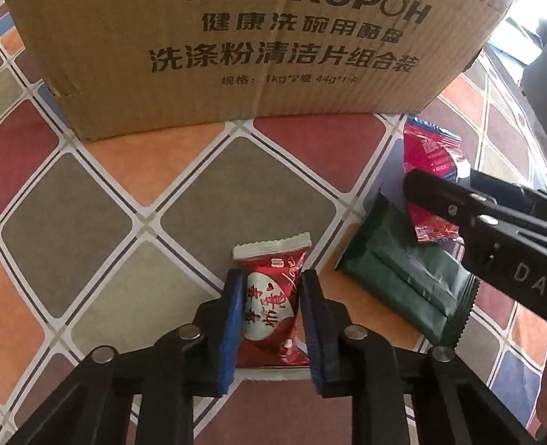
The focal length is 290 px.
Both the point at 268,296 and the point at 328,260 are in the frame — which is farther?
the point at 328,260

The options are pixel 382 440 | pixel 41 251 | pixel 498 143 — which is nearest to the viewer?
pixel 382 440

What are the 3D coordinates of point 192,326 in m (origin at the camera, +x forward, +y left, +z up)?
(0.082, 0.024, -0.032)

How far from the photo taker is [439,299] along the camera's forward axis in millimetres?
132

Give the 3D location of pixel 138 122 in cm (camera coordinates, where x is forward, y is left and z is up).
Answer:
(13.2, 7.0, 5.1)

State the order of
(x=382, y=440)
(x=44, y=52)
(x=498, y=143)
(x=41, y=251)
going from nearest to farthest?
(x=382, y=440), (x=44, y=52), (x=41, y=251), (x=498, y=143)

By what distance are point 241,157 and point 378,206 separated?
0.077 meters

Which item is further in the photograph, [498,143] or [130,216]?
[498,143]

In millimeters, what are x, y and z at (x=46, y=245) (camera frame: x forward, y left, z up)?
(116, 117, -14)

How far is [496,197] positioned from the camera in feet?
0.438

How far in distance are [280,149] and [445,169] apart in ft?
0.308

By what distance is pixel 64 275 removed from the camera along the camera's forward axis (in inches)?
4.50

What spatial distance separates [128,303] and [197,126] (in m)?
0.100

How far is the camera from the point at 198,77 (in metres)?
0.114

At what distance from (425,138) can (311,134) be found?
2.63 inches

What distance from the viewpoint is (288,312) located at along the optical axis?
0.111m

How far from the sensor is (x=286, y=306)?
0.111 meters

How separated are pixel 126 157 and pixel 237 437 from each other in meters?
0.151

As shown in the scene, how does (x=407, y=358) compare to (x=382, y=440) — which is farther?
(x=407, y=358)

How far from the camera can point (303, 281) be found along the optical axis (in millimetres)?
114

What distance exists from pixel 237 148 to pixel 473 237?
12.1 cm

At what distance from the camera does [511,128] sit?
220mm

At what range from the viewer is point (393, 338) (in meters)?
0.133
